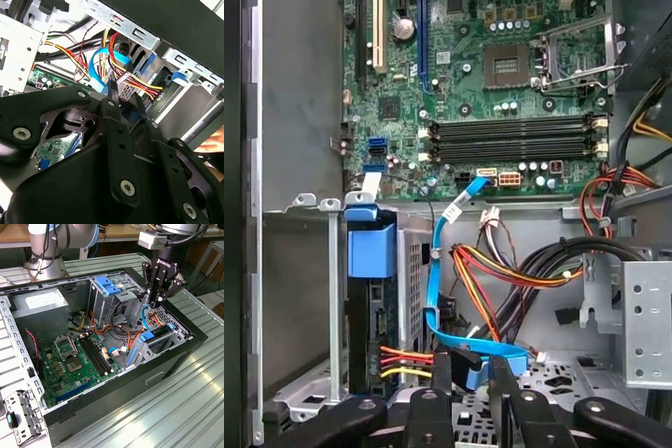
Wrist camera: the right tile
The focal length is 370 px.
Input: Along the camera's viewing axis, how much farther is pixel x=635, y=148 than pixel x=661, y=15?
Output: Pixel x=635, y=148 sits deeper in the scene than pixel x=661, y=15, by 9.4 cm.
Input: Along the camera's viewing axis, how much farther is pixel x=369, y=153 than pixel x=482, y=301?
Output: Pixel x=369, y=153 sits deeper in the scene than pixel x=482, y=301, by 7.7 cm.
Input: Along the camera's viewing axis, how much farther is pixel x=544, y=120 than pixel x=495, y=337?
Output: Pixel x=544, y=120 sits deeper in the scene than pixel x=495, y=337, by 5.5 cm.
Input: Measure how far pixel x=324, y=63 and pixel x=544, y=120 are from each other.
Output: The direct distance between pixel x=324, y=63 and pixel x=544, y=120 works out to 20.6 cm.
